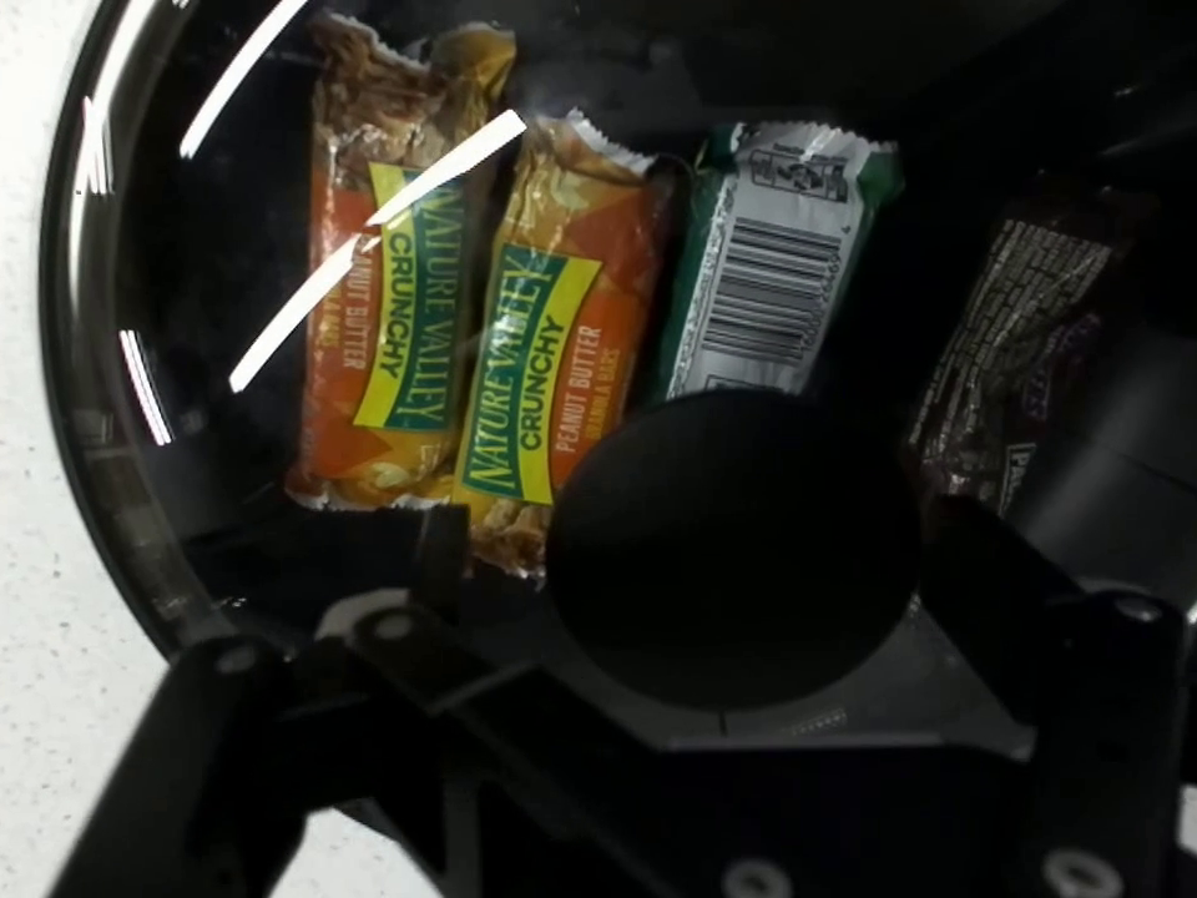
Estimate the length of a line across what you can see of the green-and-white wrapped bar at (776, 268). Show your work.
True size: about 3.7 cm
Opposite edges: (683, 248), (846, 284)
Size in pixels = sqrt((846 - 683)^2 + (284 - 248)^2) = 167 px
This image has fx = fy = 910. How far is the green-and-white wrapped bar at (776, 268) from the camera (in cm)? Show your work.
Depth = focal length * true size / size in pixels = 910 * 3.7 / 167 = 20.2 cm
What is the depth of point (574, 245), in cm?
20.5
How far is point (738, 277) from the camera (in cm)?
20.3
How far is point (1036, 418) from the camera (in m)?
0.213
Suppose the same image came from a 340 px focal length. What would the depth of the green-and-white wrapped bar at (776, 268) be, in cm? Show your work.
Depth = focal length * true size / size in pixels = 340 * 3.7 / 167 = 7.5 cm
